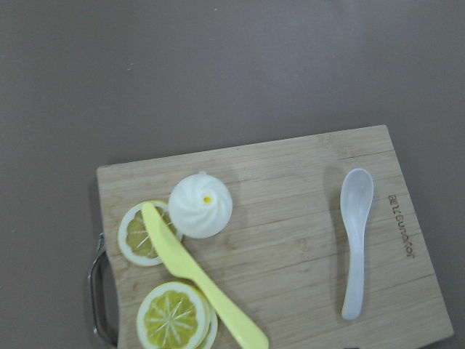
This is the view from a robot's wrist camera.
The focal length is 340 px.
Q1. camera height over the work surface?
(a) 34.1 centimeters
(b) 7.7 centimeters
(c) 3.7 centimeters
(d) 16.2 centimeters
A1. (a)

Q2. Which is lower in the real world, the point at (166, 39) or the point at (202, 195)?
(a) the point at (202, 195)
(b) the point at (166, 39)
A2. (b)

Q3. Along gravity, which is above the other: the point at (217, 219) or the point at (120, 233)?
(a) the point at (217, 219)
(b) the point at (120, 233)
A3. (a)

